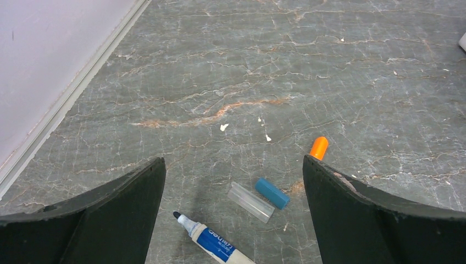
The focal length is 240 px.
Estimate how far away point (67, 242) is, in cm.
6.2
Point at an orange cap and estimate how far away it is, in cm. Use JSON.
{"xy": [319, 147], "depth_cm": 22.0}
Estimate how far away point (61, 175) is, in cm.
22.7
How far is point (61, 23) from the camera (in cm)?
32.9
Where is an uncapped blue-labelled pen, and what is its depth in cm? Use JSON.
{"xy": [214, 244], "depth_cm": 17.5}
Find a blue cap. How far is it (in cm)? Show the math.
Position in the image: (271, 192)
Endpoints: (256, 181), (286, 205)
Span in the image = sqrt((286 - 256)^2 + (205 - 181)^2) = 38 px
Physical span ≈ 3.1 cm
Distance = focal length * physical span / span in the image = 240 * 3.1 / 38 = 19.6 cm
